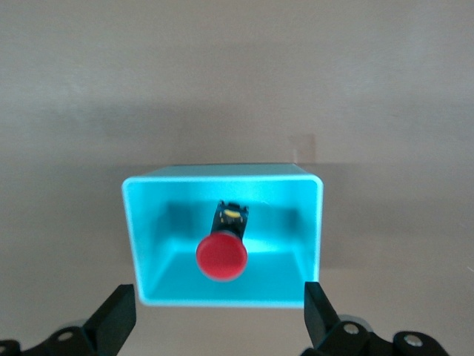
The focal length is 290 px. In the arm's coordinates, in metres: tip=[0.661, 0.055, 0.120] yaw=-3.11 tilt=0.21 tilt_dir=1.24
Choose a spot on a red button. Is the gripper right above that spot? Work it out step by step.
Red button: pixel (221, 257)
Going straight down, the gripper lands at: (229, 249)
Gap right in the picture ≈ -0.006 m
Gap up in the picture ≈ -0.006 m
Picture right, in the arm's axes = (cos(yaw), sin(yaw)) = (cos(-3.11), sin(-3.11)) = (-1.000, -0.032)
Picture up, in the arm's axes = (-sin(yaw), cos(yaw)) = (0.032, -1.000)
Move = gap right * picture right + gap up * picture up = -0.006 * (-1.000, -0.032) + (-0.006) * (0.032, -1.000) = (0.006, 0.006) m
Goal = tip + move = (0.661, 0.055) + (0.006, 0.006) = (0.667, 0.061) m
Length of the move = sqrt(0.006^2 + 0.006^2) = 0.008 m
Lined up (within 0.02 m)? 0.008 < 0.02, so yes
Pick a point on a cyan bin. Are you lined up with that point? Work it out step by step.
Cyan bin: pixel (221, 179)
Going straight down, the gripper lands at: (229, 249)
Gap right in the picture ≈ -0.005 m
Gap up in the picture ≈ 0.050 m
Picture right, in the arm's axes = (cos(yaw), sin(yaw)) = (cos(-3.11), sin(-3.11)) = (-1.000, -0.032)
Picture up, in the arm's axes = (-sin(yaw), cos(yaw)) = (0.032, -1.000)
Move = gap right * picture right + gap up * picture up = -0.005 * (-1.000, -0.032) + 0.050 * (0.032, -1.000) = (0.007, -0.050) m
Goal = tip + move = (0.661, 0.055) + (0.007, -0.050) = (0.668, 0.005) m
Length of the move = sqrt(0.007^2 + (-0.050)^2) = 0.050 m
Lined up (within 0.02 m)? 0.050 >= 0.02, so no
